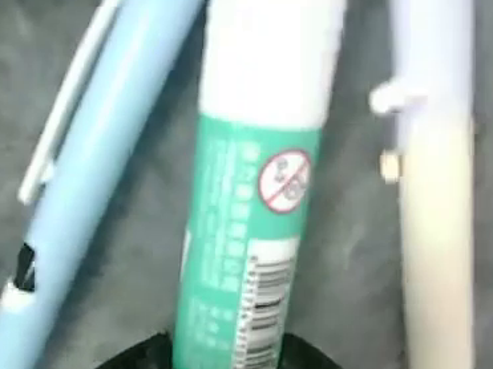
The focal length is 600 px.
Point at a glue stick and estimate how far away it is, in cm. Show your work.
Location: (255, 209)
Edge pixels: (192, 197), (304, 216)
Size in the image = sqrt((304 - 192)^2 + (216 - 197)^2) = 114 px
Physical size ≈ 1.9 cm
Distance from the camera = focal length * physical size / size in the image = 600 * 1.9 / 114 = 10.0 cm
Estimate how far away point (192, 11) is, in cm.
9.5
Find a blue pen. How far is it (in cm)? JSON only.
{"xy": [83, 169], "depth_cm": 10.1}
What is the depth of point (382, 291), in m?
0.124
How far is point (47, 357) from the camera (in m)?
0.126
